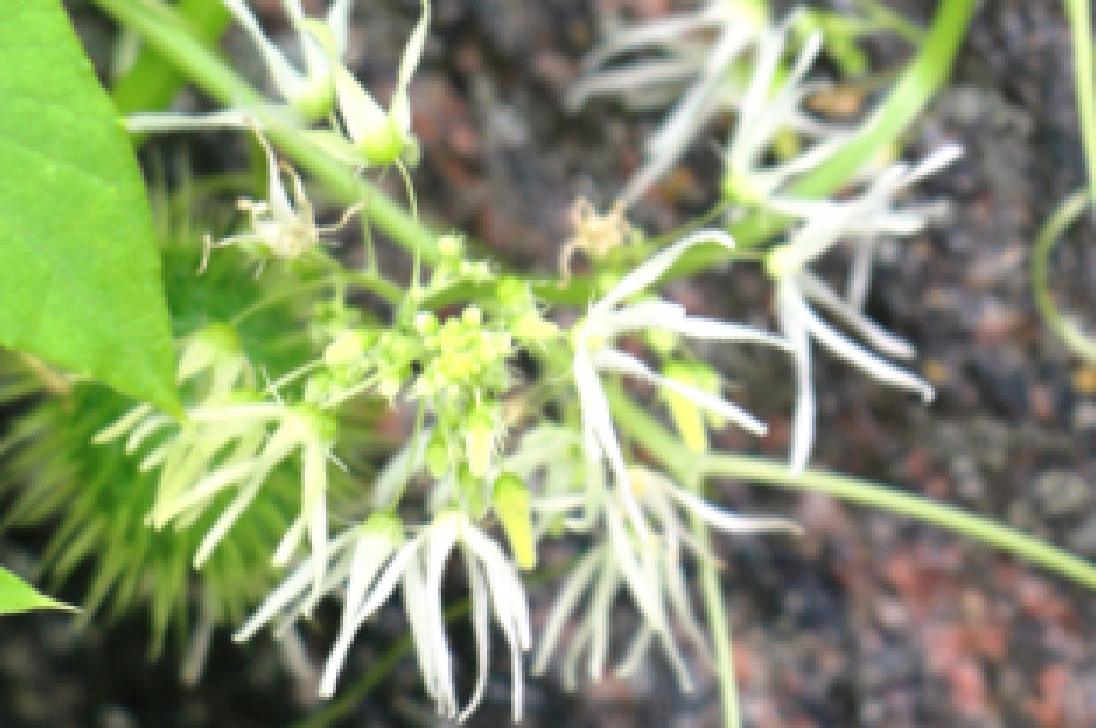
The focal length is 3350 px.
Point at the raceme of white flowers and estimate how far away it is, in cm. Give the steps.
Position in the image: (512, 358)
Edge pixels: (197, 554), (898, 29)
Span in the image = sqrt((898 - 197)^2 + (554 - 29)^2) = 876 px
Real span ≈ 5.7 cm
Depth = focal length * real span / span in the image = 3350 * 5.7 / 876 = 21.8 cm
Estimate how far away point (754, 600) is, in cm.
26.1
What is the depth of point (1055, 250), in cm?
25.0
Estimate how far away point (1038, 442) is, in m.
0.251
